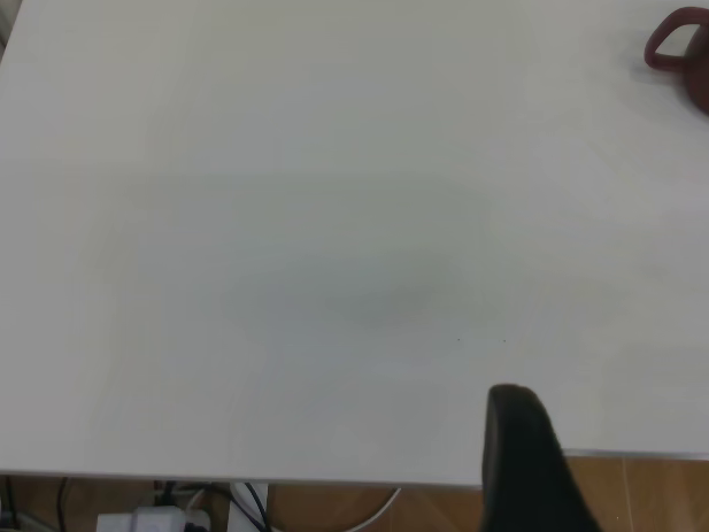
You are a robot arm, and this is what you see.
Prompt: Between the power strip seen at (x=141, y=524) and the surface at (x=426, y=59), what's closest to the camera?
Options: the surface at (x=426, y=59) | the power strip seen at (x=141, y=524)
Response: the surface at (x=426, y=59)

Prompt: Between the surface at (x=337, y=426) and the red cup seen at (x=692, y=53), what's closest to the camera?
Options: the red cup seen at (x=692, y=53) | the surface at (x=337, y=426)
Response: the surface at (x=337, y=426)

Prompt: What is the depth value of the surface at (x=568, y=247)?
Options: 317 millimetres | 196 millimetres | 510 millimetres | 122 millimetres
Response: 510 millimetres

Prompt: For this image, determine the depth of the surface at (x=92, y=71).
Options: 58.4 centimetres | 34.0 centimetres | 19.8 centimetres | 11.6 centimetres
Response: 58.4 centimetres

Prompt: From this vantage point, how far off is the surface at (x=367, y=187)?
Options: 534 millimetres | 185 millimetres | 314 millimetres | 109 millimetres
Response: 534 millimetres

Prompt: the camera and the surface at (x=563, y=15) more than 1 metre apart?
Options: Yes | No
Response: No

